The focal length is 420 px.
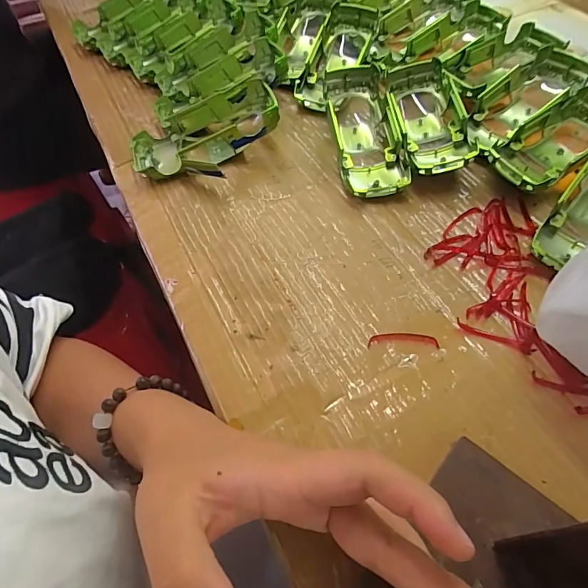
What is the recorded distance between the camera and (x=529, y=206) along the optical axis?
32.9cm

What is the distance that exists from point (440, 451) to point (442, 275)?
12.3 cm

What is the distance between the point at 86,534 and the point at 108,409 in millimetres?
68

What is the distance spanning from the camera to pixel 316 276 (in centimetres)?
29.9

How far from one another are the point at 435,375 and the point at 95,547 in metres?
0.202

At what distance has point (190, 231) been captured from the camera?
0.328m

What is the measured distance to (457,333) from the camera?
271 mm

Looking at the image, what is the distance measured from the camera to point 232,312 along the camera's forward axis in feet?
0.939

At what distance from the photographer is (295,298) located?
11.40 inches

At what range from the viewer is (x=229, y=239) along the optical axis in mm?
322

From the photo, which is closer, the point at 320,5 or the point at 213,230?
the point at 213,230

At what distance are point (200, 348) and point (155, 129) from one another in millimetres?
259

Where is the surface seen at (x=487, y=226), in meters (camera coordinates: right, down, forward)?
(0.147, -0.051, 0.316)

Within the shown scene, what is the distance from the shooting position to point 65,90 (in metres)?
0.700

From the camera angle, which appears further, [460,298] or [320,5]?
[320,5]

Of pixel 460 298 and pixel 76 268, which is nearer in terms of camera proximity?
pixel 460 298

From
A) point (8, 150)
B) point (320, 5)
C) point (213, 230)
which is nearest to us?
point (213, 230)

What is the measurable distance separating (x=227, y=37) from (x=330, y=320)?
0.344 meters

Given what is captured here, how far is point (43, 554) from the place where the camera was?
0.549 feet

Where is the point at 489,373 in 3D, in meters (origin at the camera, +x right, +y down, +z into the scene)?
(0.120, 0.049, 0.254)

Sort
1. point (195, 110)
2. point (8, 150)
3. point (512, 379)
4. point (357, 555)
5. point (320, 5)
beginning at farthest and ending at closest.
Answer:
point (8, 150)
point (320, 5)
point (195, 110)
point (512, 379)
point (357, 555)

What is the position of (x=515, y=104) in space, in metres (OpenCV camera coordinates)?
(0.205, -0.175, 0.385)

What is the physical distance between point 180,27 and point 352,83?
0.731 feet
